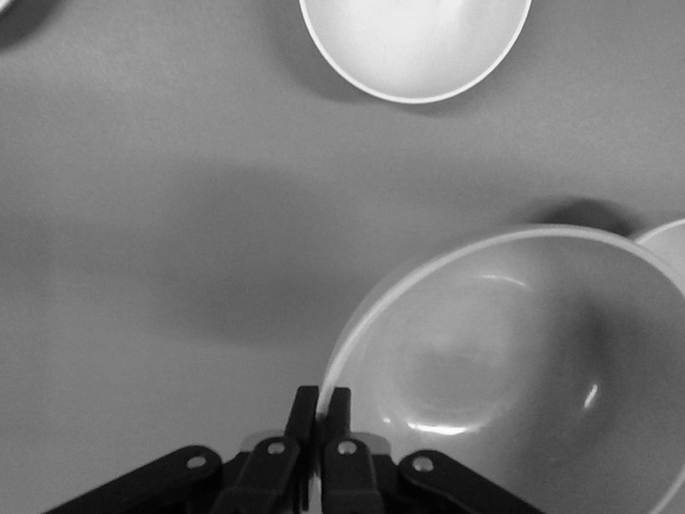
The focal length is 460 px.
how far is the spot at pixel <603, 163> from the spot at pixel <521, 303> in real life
approximately 0.23 metres
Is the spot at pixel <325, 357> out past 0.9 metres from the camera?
no
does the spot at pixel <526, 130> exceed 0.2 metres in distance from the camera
yes
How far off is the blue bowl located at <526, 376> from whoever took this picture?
approximately 0.19 metres
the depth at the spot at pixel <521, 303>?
approximately 0.18 metres
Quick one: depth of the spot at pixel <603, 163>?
approximately 0.34 metres
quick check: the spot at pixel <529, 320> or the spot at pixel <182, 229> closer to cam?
the spot at pixel <529, 320>
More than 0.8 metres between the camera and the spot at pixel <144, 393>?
no
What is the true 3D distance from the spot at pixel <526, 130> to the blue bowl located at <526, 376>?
approximately 0.21 metres
